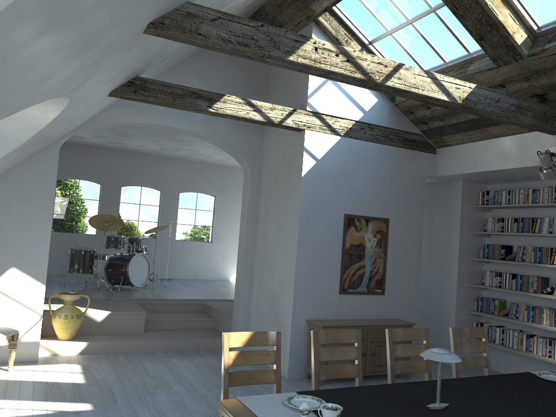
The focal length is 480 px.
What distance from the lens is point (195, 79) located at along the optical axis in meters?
6.75

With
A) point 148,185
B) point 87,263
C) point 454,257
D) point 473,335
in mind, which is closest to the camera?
point 473,335

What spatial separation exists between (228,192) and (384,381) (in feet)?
24.1

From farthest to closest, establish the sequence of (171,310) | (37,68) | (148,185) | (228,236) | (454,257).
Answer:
(228,236) > (148,185) > (171,310) > (454,257) > (37,68)

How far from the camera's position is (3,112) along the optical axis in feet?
9.92

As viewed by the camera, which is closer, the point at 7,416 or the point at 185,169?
the point at 7,416

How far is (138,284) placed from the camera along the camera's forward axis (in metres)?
9.14

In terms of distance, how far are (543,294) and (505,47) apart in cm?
332

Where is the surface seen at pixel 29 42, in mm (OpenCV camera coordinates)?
(-1115, -743, 2157)

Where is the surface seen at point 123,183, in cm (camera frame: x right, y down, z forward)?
(-362, -58, 1127)

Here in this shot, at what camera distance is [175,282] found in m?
11.0

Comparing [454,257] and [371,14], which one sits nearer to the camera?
[371,14]

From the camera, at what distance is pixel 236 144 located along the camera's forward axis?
701cm

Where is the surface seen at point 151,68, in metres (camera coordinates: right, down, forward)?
(-1.41, -1.56, 5.36)

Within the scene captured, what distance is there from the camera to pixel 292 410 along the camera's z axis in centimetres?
275

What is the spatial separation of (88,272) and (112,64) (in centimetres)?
586

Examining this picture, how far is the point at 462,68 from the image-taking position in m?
5.64

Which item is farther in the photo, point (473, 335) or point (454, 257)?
point (454, 257)

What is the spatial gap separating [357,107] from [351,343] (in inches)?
121

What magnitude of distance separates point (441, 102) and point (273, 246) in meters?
3.00

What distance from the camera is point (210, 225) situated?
12.3m

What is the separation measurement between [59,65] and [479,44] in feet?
13.5

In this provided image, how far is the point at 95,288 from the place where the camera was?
8827 millimetres
